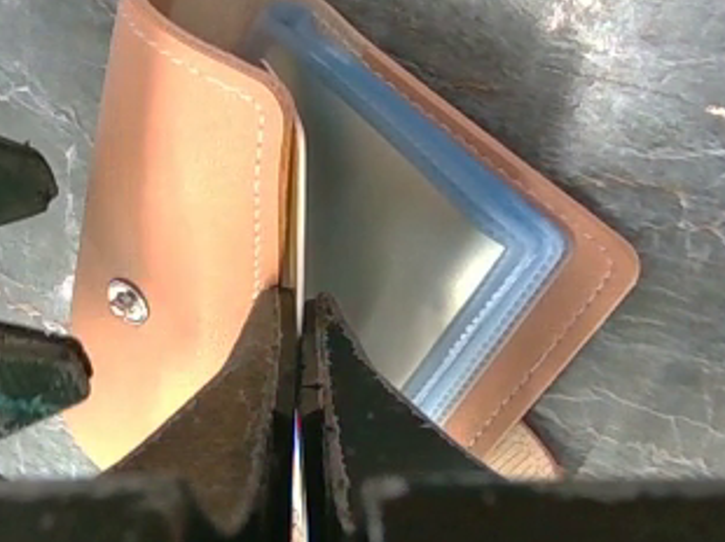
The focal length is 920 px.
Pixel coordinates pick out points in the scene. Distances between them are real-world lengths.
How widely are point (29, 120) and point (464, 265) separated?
129 millimetres

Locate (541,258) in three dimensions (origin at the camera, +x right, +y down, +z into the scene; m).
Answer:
(0.026, -0.002, 0.136)

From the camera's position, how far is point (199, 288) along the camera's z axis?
0.147 m

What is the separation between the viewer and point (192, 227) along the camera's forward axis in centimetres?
14.1

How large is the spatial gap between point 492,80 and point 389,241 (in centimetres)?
3.2

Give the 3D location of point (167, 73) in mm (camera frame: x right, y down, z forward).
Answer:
(-28, -29, 130)

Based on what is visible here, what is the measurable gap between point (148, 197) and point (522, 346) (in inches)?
2.53

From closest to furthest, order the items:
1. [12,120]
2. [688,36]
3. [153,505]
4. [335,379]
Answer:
1. [153,505]
2. [335,379]
3. [688,36]
4. [12,120]

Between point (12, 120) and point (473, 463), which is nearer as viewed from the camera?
point (473, 463)

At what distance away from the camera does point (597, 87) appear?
14.2cm

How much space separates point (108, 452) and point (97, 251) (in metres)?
0.044

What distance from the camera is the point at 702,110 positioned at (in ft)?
0.444

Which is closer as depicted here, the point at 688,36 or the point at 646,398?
the point at 688,36

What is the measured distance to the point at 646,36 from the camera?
13.6cm

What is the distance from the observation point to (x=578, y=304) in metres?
0.149

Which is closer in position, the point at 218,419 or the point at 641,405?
the point at 218,419

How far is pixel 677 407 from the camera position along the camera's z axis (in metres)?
0.154

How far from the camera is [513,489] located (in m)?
0.035

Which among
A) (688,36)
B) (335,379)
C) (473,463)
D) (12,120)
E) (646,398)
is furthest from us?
(12,120)

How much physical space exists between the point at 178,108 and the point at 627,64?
0.068m

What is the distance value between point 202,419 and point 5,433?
0.062 meters

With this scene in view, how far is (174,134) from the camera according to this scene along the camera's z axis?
0.134 meters

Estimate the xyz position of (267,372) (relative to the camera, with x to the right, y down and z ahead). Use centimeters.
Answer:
(-1.1, 1.2, 10.9)
